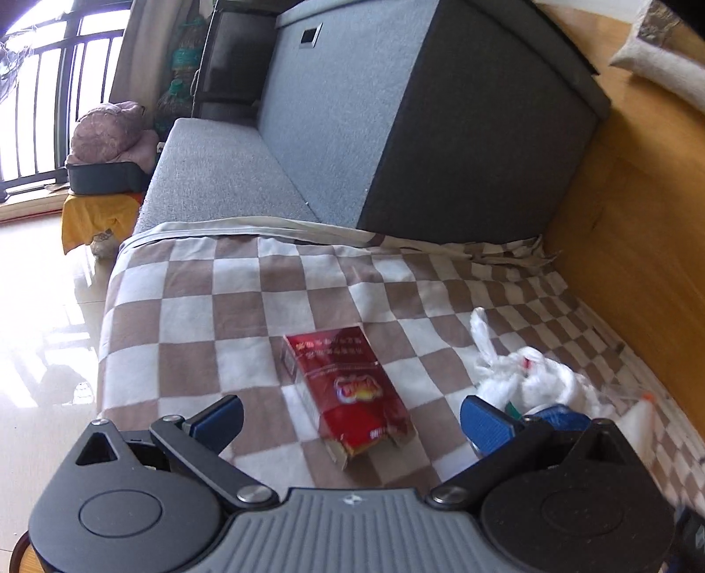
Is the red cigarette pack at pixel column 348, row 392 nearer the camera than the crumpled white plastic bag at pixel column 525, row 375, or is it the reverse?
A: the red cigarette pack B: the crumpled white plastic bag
A
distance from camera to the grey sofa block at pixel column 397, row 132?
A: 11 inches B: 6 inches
A
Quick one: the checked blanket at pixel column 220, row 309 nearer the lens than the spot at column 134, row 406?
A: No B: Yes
A
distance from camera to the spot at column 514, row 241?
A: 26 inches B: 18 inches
B
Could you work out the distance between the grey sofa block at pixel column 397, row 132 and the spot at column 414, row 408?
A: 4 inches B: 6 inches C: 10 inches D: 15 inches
C
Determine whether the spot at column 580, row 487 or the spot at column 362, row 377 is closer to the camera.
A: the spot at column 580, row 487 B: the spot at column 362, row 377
A
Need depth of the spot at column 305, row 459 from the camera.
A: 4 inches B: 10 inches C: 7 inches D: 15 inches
C
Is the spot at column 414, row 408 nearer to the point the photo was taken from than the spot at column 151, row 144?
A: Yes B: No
A
